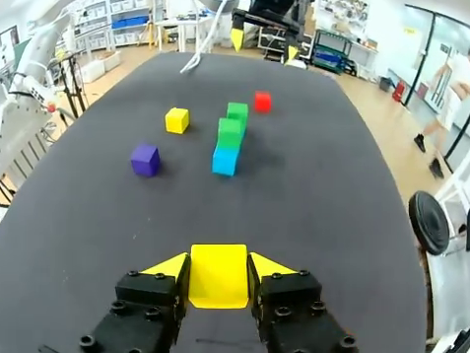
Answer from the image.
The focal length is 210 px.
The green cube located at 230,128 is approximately 31 millimetres in width.
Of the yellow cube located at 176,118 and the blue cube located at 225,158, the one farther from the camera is the yellow cube.
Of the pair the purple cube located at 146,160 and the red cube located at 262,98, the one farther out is the red cube.
